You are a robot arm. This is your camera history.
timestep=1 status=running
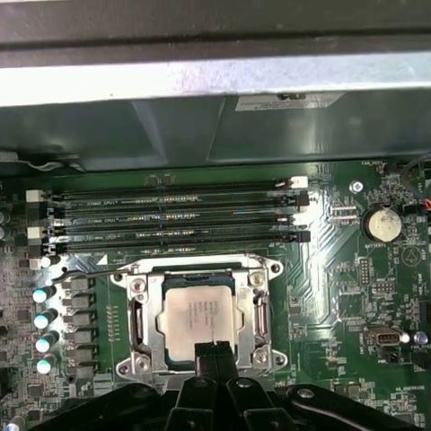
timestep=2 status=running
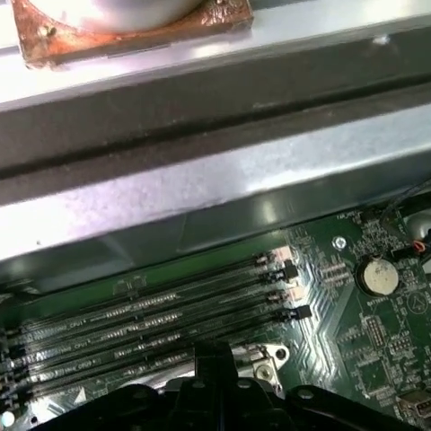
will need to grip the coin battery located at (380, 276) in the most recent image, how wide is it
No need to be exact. roughly 2 cm
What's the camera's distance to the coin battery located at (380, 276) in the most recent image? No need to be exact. Close to 19 cm.
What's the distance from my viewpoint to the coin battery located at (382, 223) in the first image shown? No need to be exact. The camera is 21 cm from the coin battery located at (382, 223) in the first image shown.
